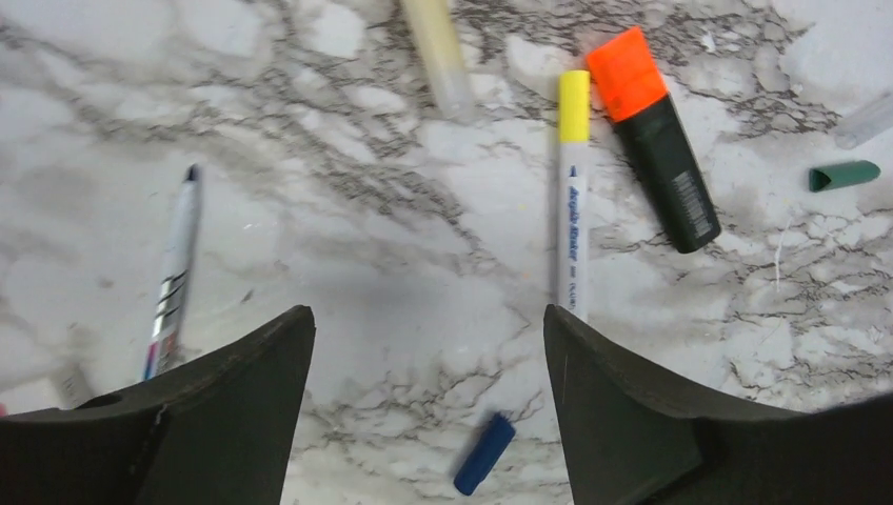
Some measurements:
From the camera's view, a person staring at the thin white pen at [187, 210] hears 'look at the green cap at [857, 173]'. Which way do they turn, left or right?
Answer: right
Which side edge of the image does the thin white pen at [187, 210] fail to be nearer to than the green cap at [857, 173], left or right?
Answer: right
